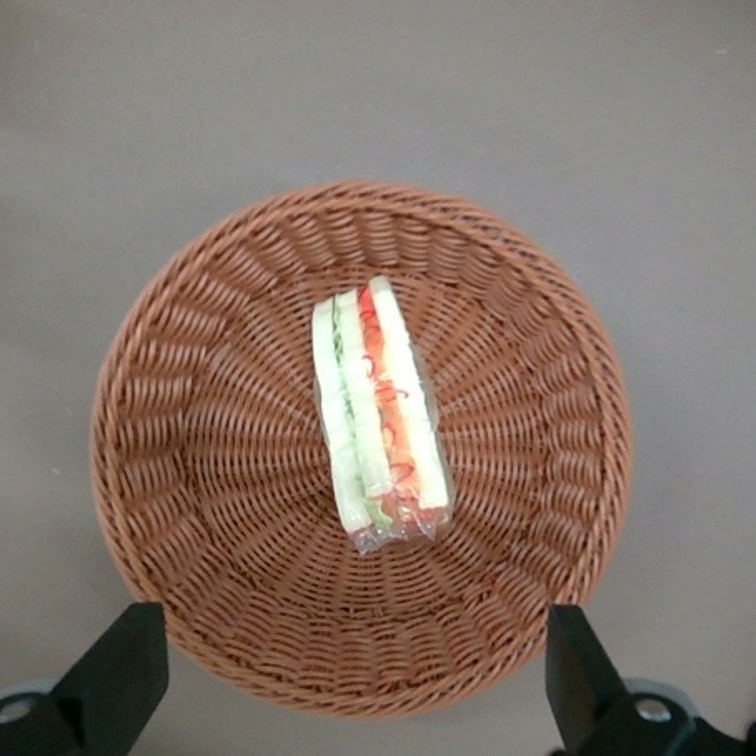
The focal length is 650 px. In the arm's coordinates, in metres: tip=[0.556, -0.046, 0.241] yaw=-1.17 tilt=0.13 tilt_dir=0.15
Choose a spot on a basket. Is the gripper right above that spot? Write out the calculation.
Basket: at (205, 498)
Going straight down, the gripper lands at: (370, 522)
Error right in the image ≈ -0.103 m
Error up in the image ≈ -0.010 m (measured in the arm's xy plane; from this camera angle, the point appears above the landing spot)
Image right, in the arm's axes = (cos(yaw), sin(yaw)) = (cos(-1.17), sin(-1.17)) = (0.390, -0.921)
Image up, in the arm's axes = (-sin(yaw), cos(yaw)) = (0.921, 0.390)
Move = error right × image right + error up × image up = -0.103 × (0.390, -0.921) + (-0.010) × (0.921, 0.390) = (-0.049, 0.091) m
New position = tip + move = (0.556, -0.046) + (-0.049, 0.091) = (0.507, 0.045) m
Distance to move = √((-0.049)² + 0.091²) = 0.103 m
Lined up (within 0.02 m)? 0.103 ≥ 0.02, so no
